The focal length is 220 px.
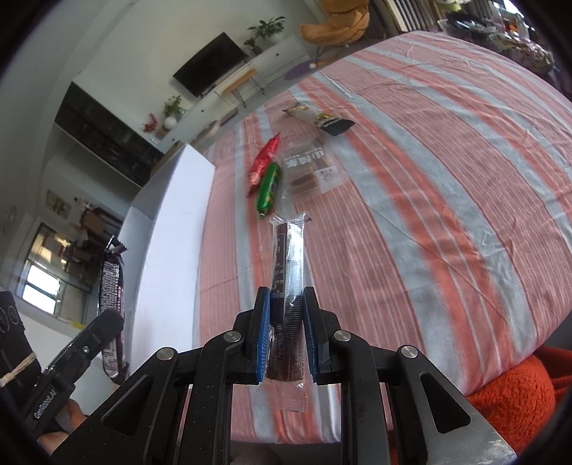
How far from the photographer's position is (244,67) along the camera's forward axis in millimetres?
2022

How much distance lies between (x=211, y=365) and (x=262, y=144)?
439mm

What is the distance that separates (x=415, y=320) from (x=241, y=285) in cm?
21.1

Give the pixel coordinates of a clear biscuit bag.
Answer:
[310, 168]

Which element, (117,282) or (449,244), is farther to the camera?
(449,244)

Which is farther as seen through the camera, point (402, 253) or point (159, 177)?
point (159, 177)

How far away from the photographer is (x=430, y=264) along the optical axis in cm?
16.4

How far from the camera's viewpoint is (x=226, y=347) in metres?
0.070

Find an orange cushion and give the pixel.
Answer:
(511, 397)

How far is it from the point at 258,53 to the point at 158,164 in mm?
1999

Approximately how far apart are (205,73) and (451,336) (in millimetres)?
3123

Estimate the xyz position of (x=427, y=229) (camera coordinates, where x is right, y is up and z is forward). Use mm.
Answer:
(138, 7, 179)

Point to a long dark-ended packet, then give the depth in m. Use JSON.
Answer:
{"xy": [321, 120], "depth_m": 0.320}

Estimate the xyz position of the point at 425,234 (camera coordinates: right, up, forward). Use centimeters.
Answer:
(13.5, 0.2, 17.8)

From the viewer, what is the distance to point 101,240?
2990mm

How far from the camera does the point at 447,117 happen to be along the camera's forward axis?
8.14 inches

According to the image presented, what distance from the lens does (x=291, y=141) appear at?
1.213 feet

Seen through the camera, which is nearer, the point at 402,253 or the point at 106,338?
the point at 106,338

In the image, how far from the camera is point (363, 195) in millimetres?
239

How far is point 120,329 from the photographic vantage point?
11.2 centimetres
